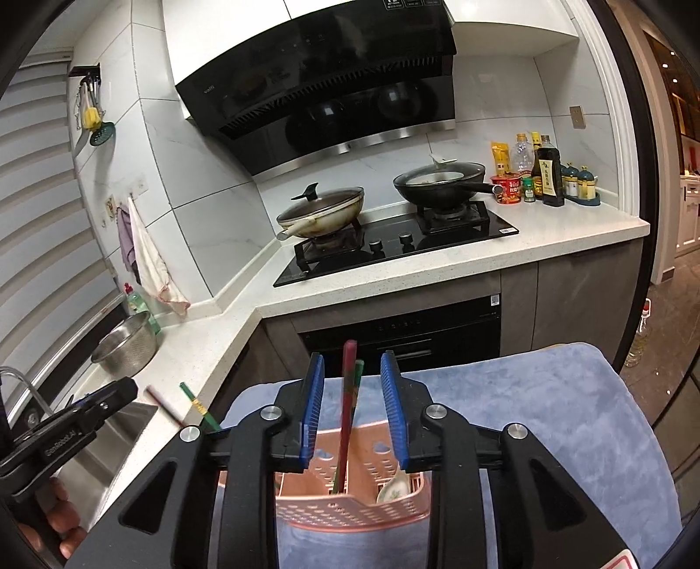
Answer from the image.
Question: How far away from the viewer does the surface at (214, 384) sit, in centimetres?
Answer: 51.6 centimetres

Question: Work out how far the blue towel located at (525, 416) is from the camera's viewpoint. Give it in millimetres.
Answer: 281 millimetres

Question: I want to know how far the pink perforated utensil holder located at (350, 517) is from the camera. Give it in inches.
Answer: 7.7 inches

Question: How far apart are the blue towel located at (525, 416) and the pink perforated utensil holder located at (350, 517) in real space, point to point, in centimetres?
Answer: 25.4 centimetres

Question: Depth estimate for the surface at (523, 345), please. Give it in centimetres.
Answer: 74.1 centimetres

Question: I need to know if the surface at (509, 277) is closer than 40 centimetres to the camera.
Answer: no

